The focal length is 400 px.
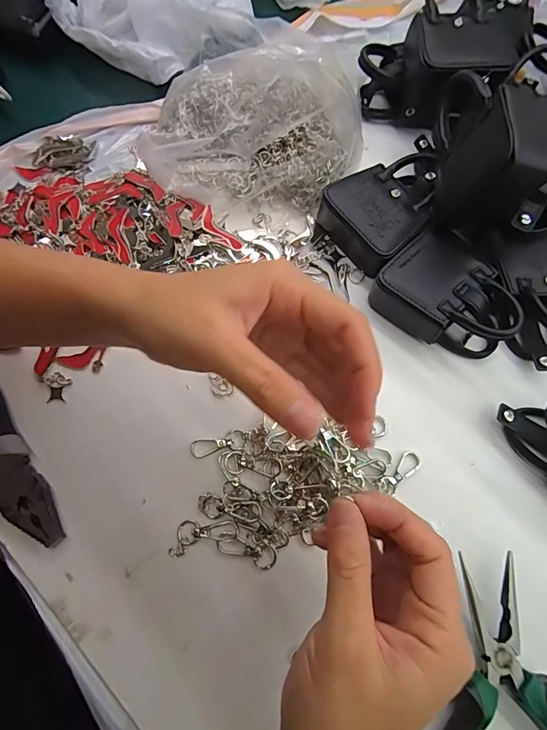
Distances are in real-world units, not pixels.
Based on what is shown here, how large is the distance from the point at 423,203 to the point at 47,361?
31.2 cm

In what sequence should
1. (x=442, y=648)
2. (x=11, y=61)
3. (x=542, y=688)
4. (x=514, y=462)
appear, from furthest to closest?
(x=11, y=61) > (x=514, y=462) > (x=542, y=688) > (x=442, y=648)

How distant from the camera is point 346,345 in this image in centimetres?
17.6

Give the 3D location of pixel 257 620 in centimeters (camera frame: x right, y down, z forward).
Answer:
(-1.0, 16.2, 25.5)

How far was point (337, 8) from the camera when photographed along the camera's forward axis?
16.09 inches

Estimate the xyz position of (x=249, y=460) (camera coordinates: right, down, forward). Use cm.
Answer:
(-1.6, 6.6, 27.9)

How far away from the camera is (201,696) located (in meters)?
0.24

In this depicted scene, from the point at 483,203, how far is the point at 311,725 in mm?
303

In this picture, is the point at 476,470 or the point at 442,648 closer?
the point at 442,648

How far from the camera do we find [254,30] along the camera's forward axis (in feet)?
1.23

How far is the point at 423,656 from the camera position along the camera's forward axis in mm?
160

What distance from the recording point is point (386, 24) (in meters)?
0.42

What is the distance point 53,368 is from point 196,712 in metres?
0.24

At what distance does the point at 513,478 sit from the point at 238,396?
0.20 metres

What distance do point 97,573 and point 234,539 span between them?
0.295 feet

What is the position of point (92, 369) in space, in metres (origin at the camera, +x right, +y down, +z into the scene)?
(-0.136, 0.003, 0.302)

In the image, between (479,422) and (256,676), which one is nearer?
(256,676)

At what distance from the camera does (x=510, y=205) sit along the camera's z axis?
27.3cm

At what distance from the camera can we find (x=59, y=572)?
0.849ft

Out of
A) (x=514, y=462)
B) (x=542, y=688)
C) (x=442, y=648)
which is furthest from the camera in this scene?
(x=514, y=462)

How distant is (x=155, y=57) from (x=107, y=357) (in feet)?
0.91

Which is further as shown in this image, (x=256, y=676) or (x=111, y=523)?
(x=111, y=523)

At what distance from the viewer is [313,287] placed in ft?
0.59
